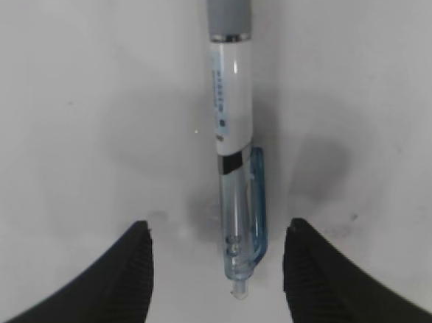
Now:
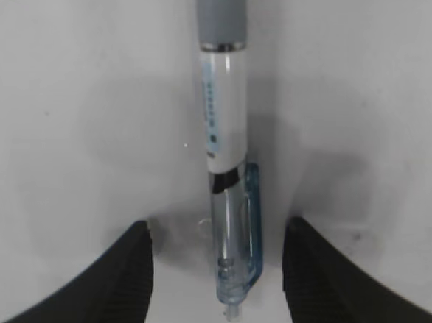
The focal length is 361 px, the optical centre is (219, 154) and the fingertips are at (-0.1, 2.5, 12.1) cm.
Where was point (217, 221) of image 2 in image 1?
[225, 201]
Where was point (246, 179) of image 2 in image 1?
[252, 161]
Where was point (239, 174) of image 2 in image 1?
[246, 156]
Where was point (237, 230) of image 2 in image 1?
[243, 210]
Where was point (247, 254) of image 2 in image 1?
[253, 234]
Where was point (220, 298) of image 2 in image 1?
[228, 274]
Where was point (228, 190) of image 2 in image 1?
[235, 171]
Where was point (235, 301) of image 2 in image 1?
[242, 277]
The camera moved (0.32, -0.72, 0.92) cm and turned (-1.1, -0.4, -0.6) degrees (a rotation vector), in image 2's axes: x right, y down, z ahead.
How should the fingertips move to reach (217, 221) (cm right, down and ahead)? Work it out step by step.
Same point in image 1: (225, 201)
Lens distortion: small
With the camera's turn undone = (225, 201) rotated by (1.1, 0.4, 0.6) degrees = (227, 194)
Disparity in y = 194 - 221 = -27 px
Pixels from centre = 194 - 154 = 40 px
Depth = (focal length × move down - pixels from centre × move ahead) / disparity = (361 × (-0.72) - 40 × 0.92) / (-27) = (-259.92 - 36.8) / (-27) = -296.72 / (-27) = 11.0 cm
Right of the camera = (x - centre x) × depth / focal length = (217 - 219) × 11.0 / 361 = -0.1 cm
Down from the camera = (y - centre y) × depth / focal length = (221 - 154) × 11.0 / 361 = 2.0 cm
Offset = (right, down, depth) - fingertips = (-0.1, 2.0, 11.0) - (-0.1, 2.5, 12.1) = (0.0, -0.5, -1.1) cm
Between the fingers? yes
